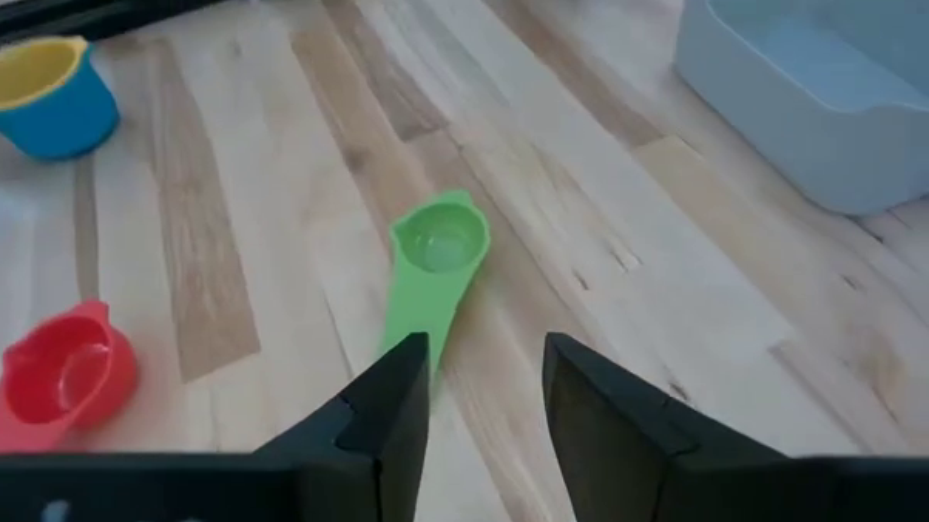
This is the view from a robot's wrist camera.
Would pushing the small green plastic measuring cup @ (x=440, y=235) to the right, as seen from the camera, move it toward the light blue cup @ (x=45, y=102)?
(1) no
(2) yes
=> (1) no
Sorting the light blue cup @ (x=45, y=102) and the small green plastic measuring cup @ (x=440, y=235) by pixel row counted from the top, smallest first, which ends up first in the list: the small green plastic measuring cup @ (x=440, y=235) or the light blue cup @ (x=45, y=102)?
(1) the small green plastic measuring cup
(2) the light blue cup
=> (2) the light blue cup
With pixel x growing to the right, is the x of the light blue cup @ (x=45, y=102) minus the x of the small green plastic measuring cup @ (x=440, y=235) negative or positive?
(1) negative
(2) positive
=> (1) negative
